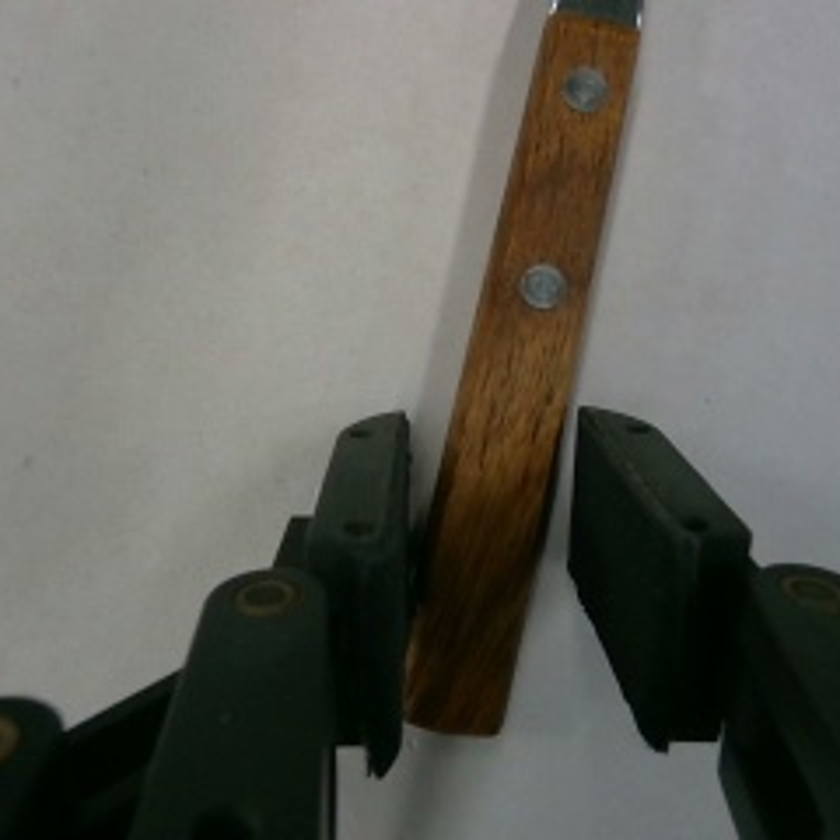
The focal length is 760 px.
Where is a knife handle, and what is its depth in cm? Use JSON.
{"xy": [495, 481], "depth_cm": 10.1}
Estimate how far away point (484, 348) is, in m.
0.101
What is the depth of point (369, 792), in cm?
10.9
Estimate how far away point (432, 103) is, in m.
0.112
